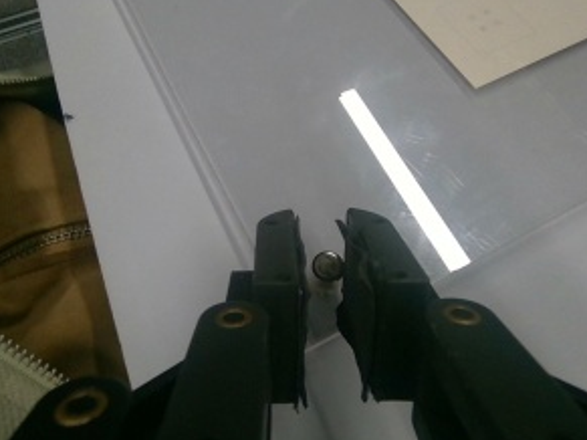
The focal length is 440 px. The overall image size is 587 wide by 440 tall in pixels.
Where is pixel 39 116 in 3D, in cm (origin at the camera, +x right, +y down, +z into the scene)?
(-11.5, -4.7, 19.4)

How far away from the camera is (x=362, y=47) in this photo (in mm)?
163

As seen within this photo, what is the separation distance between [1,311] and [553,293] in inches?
6.95

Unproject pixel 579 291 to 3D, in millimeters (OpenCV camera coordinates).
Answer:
(67, 17, 104)

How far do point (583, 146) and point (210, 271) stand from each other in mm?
117

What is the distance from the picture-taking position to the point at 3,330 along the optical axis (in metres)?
0.15

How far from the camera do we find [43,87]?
7.65 inches

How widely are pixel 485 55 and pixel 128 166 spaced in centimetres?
13.2

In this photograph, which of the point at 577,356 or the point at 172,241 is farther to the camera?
the point at 172,241

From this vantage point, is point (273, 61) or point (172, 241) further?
point (273, 61)

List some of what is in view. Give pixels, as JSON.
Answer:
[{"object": "small round metal stud", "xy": [323, 267]}]

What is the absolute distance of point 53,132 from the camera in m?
0.19

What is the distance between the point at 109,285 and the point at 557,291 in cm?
11.9

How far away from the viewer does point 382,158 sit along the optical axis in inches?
5.24

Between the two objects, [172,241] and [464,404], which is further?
[172,241]

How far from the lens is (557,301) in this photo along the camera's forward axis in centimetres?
10.3

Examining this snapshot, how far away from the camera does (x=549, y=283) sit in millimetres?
106

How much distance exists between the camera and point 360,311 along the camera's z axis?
8.1cm
